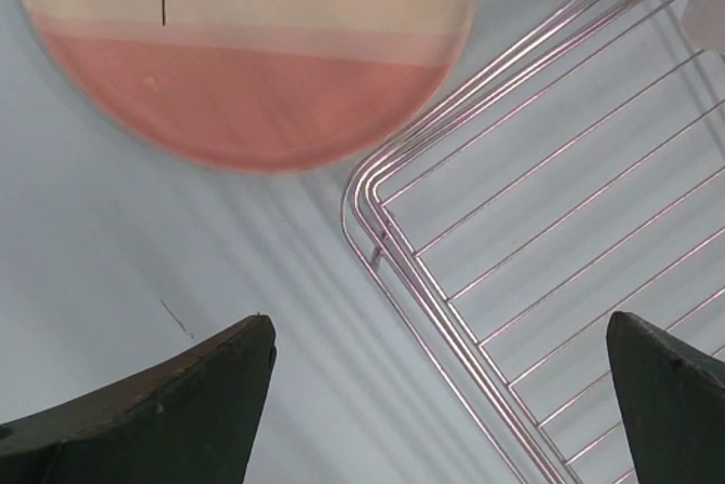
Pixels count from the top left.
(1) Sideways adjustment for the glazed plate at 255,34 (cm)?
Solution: 9.0 cm to the left.
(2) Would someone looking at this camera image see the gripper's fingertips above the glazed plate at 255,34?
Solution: No.
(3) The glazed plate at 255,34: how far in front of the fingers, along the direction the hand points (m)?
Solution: 0.182 m.
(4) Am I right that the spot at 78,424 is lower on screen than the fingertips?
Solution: Yes.
